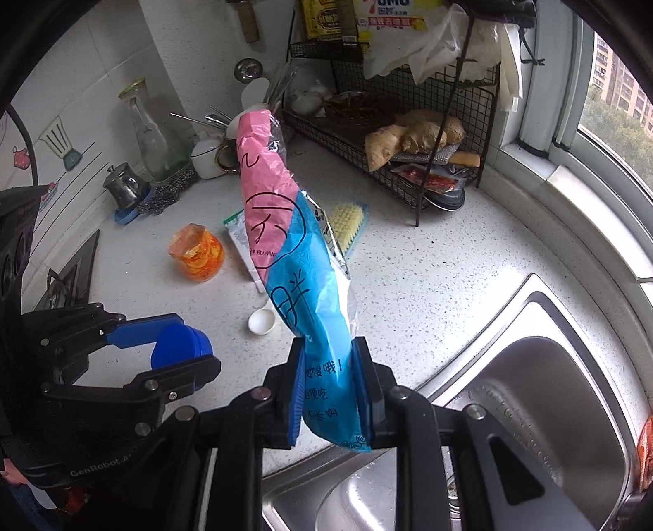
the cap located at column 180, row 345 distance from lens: 4.9 in
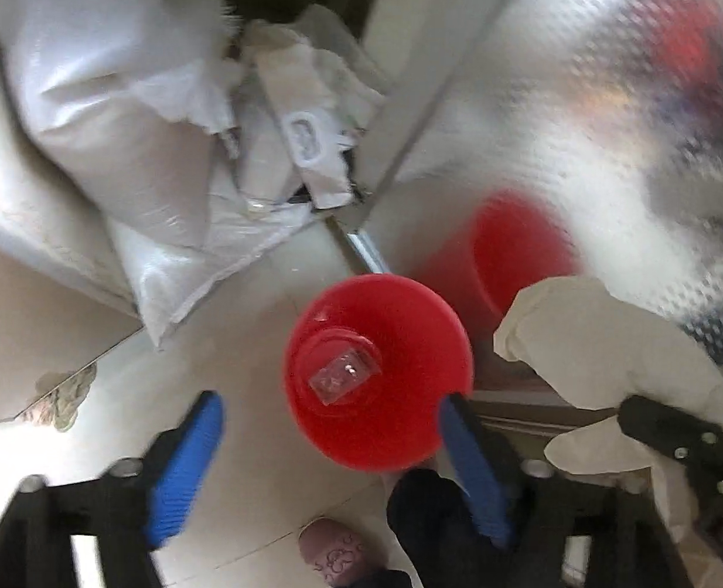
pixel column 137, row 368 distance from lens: 20.8 in
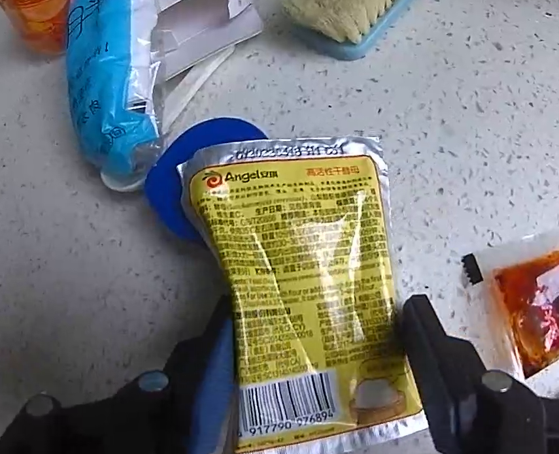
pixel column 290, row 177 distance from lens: 4.4 in
